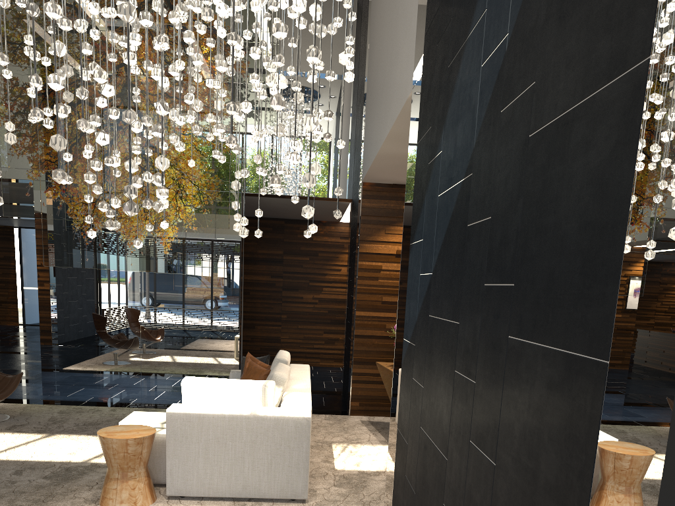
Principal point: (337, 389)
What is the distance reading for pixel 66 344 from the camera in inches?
319

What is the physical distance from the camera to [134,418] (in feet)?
15.1

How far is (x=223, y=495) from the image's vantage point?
13.6 feet

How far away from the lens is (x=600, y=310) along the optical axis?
116 cm

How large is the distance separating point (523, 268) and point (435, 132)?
1508mm

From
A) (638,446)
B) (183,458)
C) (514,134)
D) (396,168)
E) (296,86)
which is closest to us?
(638,446)

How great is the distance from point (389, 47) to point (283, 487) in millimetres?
3602

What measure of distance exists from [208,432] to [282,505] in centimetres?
75

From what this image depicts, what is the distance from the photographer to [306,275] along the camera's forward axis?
36.0 ft

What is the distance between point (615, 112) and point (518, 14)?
0.80 metres

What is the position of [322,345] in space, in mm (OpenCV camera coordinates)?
(-307, -870, 11251)

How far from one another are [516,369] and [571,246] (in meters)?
0.41

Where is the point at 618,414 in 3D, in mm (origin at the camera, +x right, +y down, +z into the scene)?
(535, 47, 1082)

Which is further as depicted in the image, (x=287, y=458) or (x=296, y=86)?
(x=287, y=458)

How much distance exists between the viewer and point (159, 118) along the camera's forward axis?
6782mm

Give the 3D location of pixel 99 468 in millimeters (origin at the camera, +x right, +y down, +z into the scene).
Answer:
(-1973, 658, 4718)

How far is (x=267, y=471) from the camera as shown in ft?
13.5

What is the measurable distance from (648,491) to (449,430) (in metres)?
1.33

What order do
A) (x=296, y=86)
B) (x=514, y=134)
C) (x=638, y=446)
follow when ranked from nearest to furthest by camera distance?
(x=638, y=446)
(x=514, y=134)
(x=296, y=86)

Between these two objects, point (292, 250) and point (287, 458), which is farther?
point (292, 250)

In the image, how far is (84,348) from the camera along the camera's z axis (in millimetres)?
8127

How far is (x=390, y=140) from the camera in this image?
15.3 feet

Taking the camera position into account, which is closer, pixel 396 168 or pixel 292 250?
pixel 396 168
